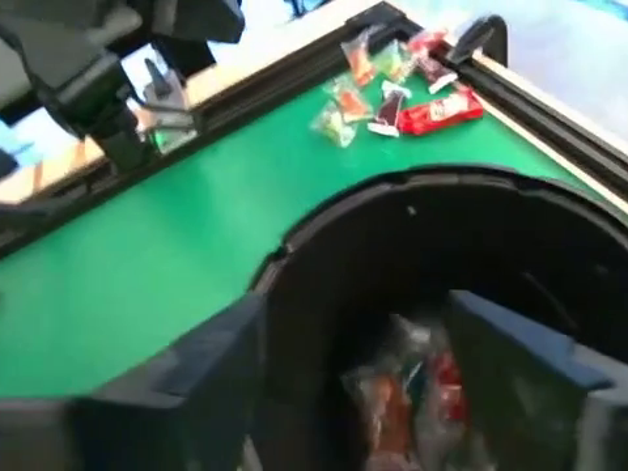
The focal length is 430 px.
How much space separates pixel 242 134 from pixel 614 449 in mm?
509

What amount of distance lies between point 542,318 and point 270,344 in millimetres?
159

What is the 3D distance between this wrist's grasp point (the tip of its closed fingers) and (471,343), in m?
0.028

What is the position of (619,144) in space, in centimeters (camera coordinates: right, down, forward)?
(24.2, -7.2, 33.0)

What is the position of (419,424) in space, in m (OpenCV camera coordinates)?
(0.061, 0.110, 0.245)

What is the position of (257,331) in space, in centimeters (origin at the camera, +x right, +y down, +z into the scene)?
(-1.3, 2.1, 9.5)

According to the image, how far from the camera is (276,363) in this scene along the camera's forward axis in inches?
8.39

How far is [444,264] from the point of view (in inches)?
10.16

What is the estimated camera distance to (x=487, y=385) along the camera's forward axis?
0.279 feet

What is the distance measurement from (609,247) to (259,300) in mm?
154

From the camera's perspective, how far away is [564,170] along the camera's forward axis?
346 mm

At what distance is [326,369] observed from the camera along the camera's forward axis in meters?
0.265

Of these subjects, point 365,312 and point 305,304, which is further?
point 365,312

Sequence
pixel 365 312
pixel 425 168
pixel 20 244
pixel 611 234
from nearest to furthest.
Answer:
pixel 611 234
pixel 425 168
pixel 365 312
pixel 20 244

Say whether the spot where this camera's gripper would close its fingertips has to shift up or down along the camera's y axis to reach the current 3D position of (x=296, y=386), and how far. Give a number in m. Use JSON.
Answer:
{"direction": "down", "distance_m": 0.063}

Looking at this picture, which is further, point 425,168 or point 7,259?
point 7,259

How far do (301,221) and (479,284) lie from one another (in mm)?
124

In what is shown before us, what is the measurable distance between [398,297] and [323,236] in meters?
0.082

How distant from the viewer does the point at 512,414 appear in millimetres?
76

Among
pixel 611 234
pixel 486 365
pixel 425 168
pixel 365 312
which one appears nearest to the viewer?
pixel 486 365

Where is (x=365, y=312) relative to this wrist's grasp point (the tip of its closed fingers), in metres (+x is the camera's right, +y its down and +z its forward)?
(0.021, 0.031, 0.167)

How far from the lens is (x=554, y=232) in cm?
19.8

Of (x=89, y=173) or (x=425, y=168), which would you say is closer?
(x=425, y=168)

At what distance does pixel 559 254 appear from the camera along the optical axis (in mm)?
203

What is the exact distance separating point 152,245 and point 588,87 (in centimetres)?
169.6

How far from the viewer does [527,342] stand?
75 millimetres

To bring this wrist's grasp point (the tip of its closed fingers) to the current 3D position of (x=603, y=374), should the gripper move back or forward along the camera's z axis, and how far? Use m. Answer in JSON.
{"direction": "back", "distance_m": 0.046}
